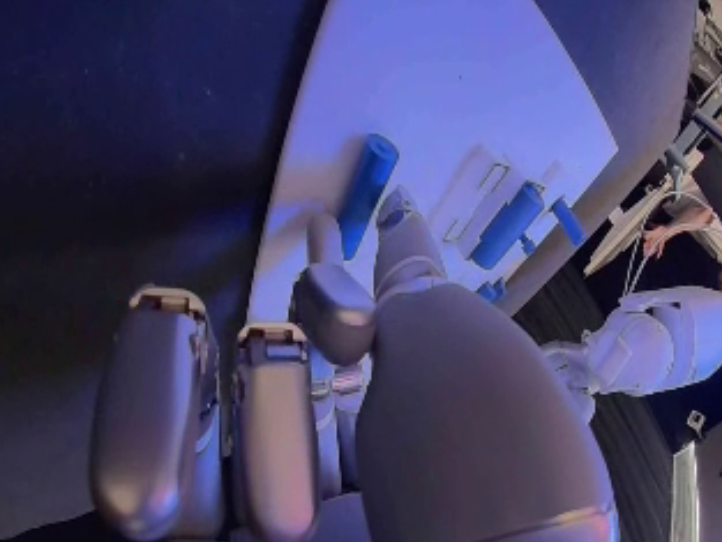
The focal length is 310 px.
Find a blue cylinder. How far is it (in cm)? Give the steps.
Location: (524, 206)
Edge pixels: (476, 263), (538, 190)
Size in the image = √((538 − 476)² + (263 − 190)²) = 96 px
True size ≈ 6.2 cm
Distance from the camera = focal length × true size / size in the image = 310 × 6.2 / 96 = 20.0 cm
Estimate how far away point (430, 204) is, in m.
0.180
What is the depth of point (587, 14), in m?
0.123
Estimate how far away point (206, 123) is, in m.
0.082
